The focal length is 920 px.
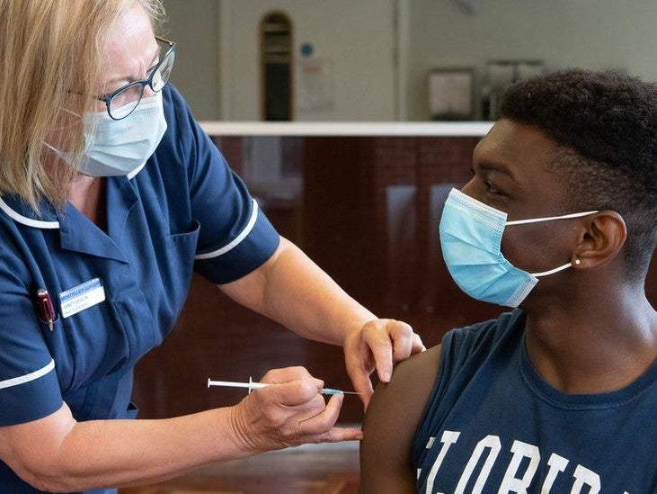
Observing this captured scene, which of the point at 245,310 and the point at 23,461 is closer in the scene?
the point at 23,461

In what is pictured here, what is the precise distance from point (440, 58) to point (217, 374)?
3.35 metres

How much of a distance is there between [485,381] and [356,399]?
2.14m

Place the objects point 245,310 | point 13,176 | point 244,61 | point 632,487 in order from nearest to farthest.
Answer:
1. point 632,487
2. point 13,176
3. point 245,310
4. point 244,61

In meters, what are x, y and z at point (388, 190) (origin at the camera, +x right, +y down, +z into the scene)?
(0.23, -0.22, 3.49)

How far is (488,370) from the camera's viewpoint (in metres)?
1.40

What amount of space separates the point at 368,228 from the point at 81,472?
2.20 meters

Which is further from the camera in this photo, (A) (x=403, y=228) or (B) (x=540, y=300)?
(A) (x=403, y=228)

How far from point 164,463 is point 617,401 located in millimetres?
681

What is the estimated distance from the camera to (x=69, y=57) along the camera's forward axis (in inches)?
53.7

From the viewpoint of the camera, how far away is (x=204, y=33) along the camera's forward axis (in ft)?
20.0

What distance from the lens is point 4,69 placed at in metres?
1.37

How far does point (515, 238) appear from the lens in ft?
4.24

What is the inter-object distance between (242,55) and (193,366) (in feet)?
10.0

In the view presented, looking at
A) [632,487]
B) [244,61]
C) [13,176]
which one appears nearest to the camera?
[632,487]

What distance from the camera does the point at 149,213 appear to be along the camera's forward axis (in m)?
1.67

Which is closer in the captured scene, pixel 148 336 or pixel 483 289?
pixel 483 289

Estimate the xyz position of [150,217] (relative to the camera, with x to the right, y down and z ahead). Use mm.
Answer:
(-323, -54, 1669)

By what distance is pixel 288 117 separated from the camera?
20.3 feet

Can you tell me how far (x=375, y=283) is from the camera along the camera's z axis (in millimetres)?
3539

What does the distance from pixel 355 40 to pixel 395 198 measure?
2.82m

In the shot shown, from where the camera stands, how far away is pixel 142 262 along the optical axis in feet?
5.39

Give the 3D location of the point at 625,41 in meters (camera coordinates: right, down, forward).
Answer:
(2.00, -1.38, 6.18)
